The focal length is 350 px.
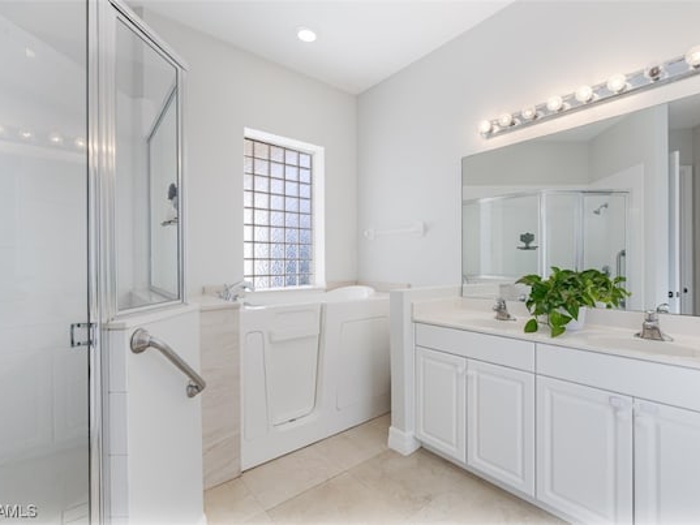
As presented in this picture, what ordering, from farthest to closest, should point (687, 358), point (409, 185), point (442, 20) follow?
1. point (409, 185)
2. point (442, 20)
3. point (687, 358)

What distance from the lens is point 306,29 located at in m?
2.36

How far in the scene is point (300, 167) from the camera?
10.5 feet

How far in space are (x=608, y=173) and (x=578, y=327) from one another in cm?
81

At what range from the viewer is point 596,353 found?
1269 millimetres

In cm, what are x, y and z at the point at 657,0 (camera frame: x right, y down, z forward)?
(141, -120, 150)

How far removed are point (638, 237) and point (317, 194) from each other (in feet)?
7.79

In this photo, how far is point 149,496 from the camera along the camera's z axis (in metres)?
1.19

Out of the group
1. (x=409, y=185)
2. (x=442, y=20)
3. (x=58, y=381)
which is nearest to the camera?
(x=58, y=381)

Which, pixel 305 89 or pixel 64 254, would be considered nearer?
pixel 64 254

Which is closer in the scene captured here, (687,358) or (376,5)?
(687,358)

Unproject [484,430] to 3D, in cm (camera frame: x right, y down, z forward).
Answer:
(65, 80, 162)

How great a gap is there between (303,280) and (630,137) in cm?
251

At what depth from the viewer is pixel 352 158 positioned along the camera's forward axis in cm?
331

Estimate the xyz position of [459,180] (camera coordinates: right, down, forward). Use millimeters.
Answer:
(779, -580, 2402)

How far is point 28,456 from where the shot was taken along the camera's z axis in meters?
1.40

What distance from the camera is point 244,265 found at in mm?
2765

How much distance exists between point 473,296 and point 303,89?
2207mm

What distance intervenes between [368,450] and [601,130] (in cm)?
218

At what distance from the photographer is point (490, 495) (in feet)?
5.26

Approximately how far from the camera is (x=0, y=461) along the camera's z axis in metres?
1.34

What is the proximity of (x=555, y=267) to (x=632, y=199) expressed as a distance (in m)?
0.47

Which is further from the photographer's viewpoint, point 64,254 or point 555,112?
point 555,112
